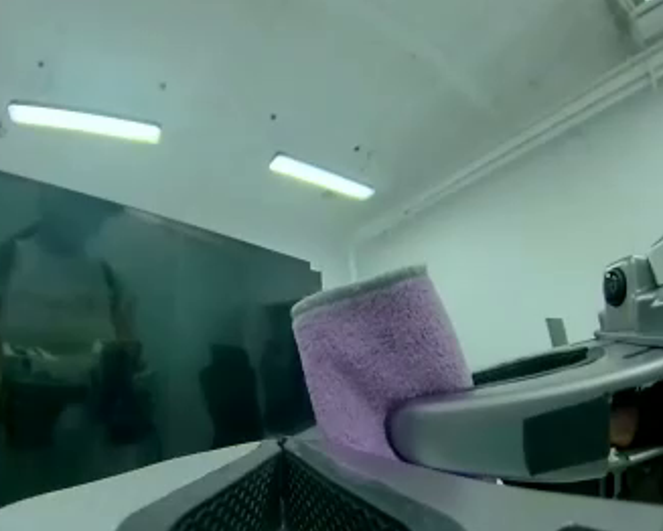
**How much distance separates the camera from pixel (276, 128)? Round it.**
10 ft.

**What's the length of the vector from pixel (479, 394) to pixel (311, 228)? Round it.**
14 ft.

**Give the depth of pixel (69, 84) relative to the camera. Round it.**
6 ft.

